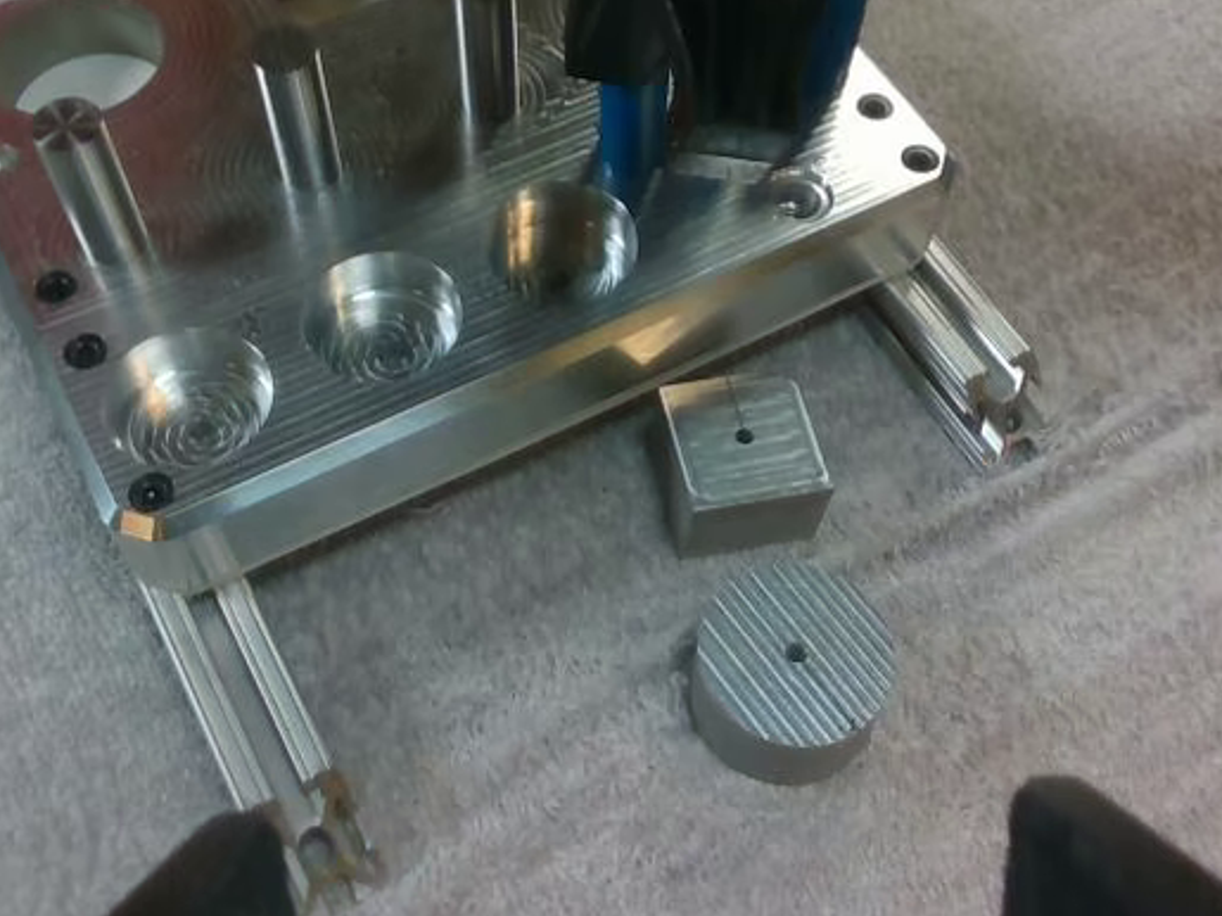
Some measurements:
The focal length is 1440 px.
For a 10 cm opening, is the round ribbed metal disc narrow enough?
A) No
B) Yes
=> B
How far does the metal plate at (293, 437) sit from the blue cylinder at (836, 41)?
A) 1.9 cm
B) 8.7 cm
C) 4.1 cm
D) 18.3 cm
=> D
